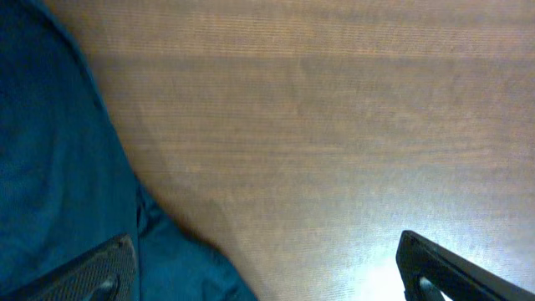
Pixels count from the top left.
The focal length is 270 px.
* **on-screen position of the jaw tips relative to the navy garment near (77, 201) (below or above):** below
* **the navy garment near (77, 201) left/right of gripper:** left
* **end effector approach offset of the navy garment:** 95 millimeters
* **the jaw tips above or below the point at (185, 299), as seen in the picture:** above
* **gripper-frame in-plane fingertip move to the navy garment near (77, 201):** left by 144 millimeters, then down by 51 millimeters
